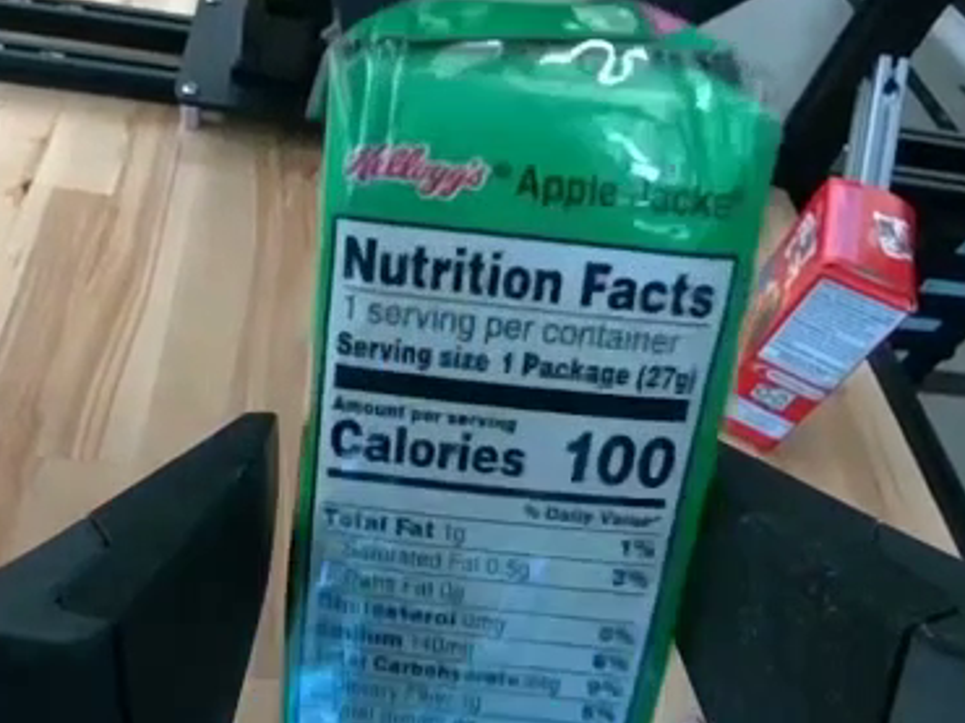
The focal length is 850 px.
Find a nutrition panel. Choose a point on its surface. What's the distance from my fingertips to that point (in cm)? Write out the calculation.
Where the fingertips would meet: pixel (467, 455), depth ≈ 11.0 cm
Nutrition panel: pixel (502, 458), depth ≈ 7.8 cm
Ahead = object depth - fingertip depth = 7.8 - 11.0 = -3.2 cm
Right of the fingertips ≈ 0.0 cm
Down from the fingertips ≈ -0.5 cm
Distance = sqrt(ahead^2 + right^2 + down^2) = sqrt((-3.2)^2 + 0.0^2 + (-0.5)^2) = 3.2 cm
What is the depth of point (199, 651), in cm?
7.5
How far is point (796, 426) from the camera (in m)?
0.459
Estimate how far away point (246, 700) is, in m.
0.318
